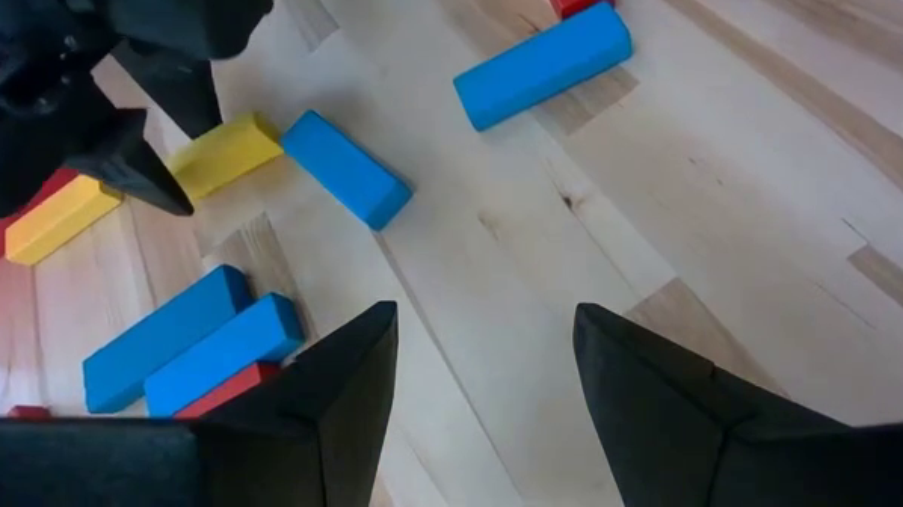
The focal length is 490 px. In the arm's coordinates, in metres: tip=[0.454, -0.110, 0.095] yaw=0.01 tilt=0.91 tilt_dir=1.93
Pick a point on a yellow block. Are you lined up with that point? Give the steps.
Yellow block: pixel (83, 199)
Spot straight below the gripper: (565, 389)
Error right in the picture: about -0.262 m
Error up in the picture: about 0.122 m
Picture right, in the arm's axes = (cos(yaw), sin(yaw)) = (cos(0.01), sin(0.01)) = (1.000, 0.010)
Picture up, in the arm's axes = (-sin(yaw), cos(yaw)) = (-0.010, 1.000)
Move = error right * picture right + error up * picture up = -0.262 * (1.000, 0.010) + 0.122 * (-0.010, 1.000) = (-0.263, 0.119) m
Goal = tip + move = (0.454, -0.110) + (-0.263, 0.119) = (0.191, 0.009) m
Distance to move = sqrt((-0.263)^2 + 0.119^2) = 0.289 m
Lined up (within 0.02 m)? 0.289 >= 0.02, so no
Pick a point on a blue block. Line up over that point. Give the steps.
Blue block: pixel (583, 46)
Spot straight below the gripper: (565, 389)
Error right in the picture: about 0.028 m
Error up in the picture: about 0.134 m
Picture right, in the arm's axes = (cos(yaw), sin(yaw)) = (cos(0.01), sin(0.01)) = (1.000, 0.010)
Picture up, in the arm's axes = (-sin(yaw), cos(yaw)) = (-0.010, 1.000)
Move = error right * picture right + error up * picture up = 0.028 * (1.000, 0.010) + 0.134 * (-0.010, 1.000) = (0.027, 0.134) m
Goal = tip + move = (0.454, -0.110) + (0.027, 0.134) = (0.481, 0.024) m
Distance to move = sqrt(0.027^2 + 0.134^2) = 0.137 m
Lined up to begin with (within 0.02 m)? 0.137 >= 0.02, so no
